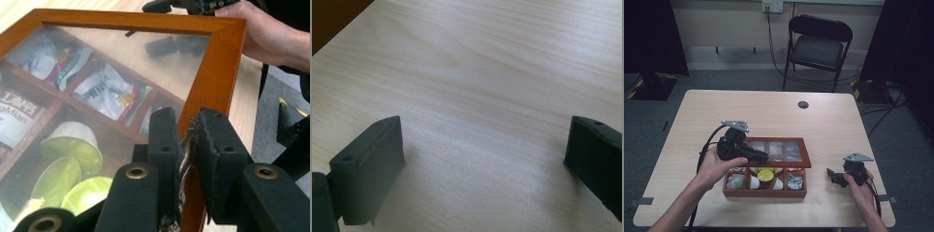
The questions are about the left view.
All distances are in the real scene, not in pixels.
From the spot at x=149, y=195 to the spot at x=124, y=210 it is 0.007m.
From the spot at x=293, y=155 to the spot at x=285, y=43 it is 0.242m.
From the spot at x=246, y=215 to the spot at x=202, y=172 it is 0.021m.
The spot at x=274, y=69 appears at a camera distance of 1.739m.
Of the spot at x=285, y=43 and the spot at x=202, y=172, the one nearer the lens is the spot at x=202, y=172.
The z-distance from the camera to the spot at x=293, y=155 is 0.496m.
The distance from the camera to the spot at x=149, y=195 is 0.064m.
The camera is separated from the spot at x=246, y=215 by 0.074m.
